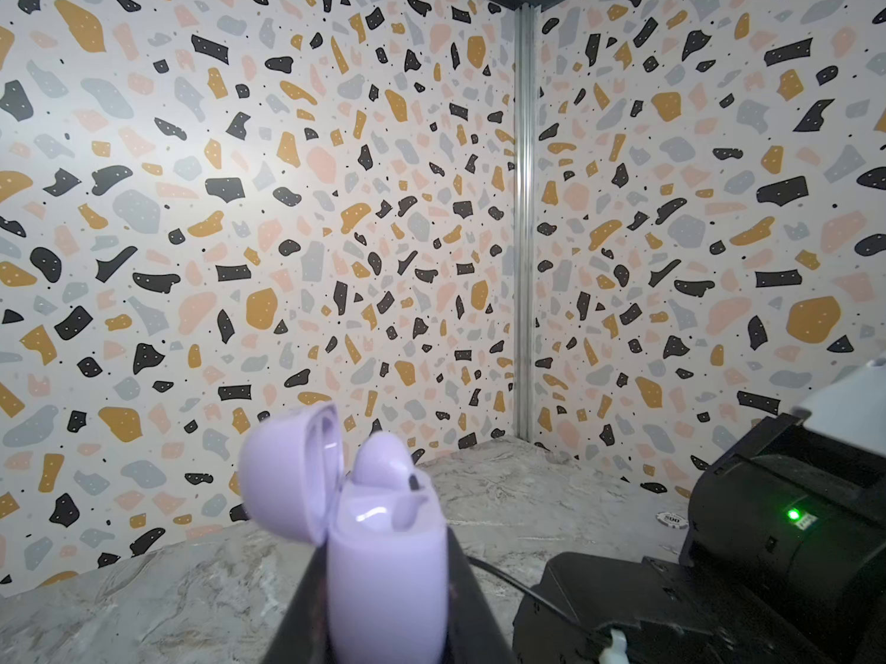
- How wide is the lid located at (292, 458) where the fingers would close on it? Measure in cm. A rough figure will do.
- 2cm.
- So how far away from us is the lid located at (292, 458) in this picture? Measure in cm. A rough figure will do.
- 8cm.
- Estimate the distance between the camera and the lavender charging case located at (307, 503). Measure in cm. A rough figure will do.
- 7cm.
